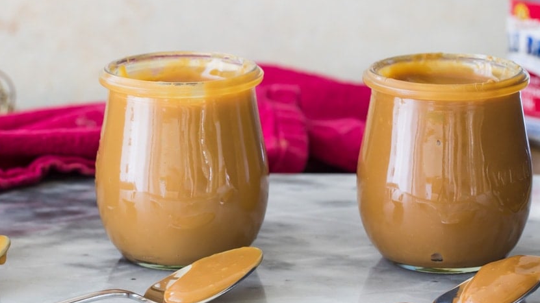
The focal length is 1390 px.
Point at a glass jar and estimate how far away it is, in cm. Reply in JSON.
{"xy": [444, 161], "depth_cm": 56.9}
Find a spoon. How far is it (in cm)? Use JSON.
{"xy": [157, 296], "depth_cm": 56.5}
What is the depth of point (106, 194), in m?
0.605
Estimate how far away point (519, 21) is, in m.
0.802
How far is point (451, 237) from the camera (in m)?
0.579
